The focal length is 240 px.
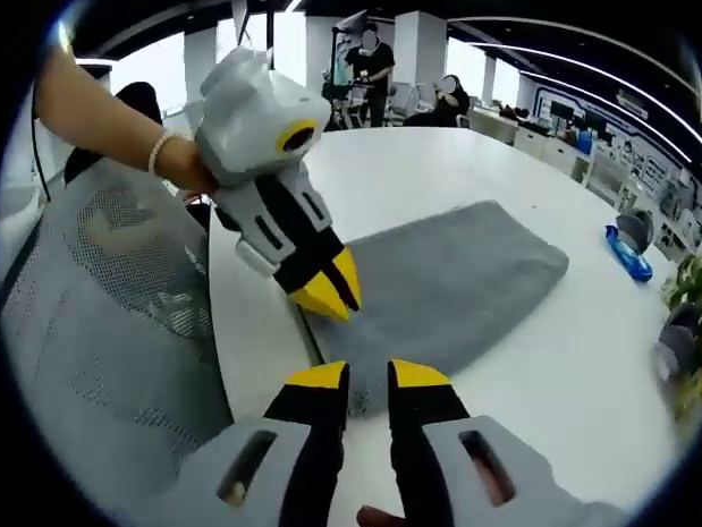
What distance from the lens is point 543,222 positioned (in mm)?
347

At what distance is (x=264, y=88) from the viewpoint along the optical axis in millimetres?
99

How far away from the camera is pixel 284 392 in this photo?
76mm

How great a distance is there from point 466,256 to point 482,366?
5.69 inches

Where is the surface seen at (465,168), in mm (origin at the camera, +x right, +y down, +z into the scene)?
(288, -240, 523)

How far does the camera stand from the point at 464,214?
34.7 centimetres

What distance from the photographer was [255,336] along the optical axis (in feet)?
0.662

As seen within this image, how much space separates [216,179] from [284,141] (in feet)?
0.176

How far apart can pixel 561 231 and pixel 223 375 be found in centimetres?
56.2

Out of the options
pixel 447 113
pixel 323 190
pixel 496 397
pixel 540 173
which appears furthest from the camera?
pixel 447 113

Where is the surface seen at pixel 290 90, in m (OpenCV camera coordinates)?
(-0.036, -0.100, 0.109)

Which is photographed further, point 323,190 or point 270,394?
point 323,190

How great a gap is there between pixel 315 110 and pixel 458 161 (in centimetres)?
57.0

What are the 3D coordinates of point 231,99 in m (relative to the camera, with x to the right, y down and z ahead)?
(-0.066, -0.089, 0.096)

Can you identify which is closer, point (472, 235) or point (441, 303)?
point (441, 303)

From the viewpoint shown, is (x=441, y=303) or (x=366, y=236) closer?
(x=441, y=303)

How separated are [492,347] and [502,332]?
0.022 metres

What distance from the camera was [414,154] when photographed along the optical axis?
579 millimetres

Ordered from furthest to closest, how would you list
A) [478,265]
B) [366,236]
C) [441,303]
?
[366,236] → [478,265] → [441,303]

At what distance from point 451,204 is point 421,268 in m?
0.180

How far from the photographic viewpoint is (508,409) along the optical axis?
5.42 inches

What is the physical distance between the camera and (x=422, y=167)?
1.663 feet

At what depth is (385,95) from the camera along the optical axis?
82.23 inches
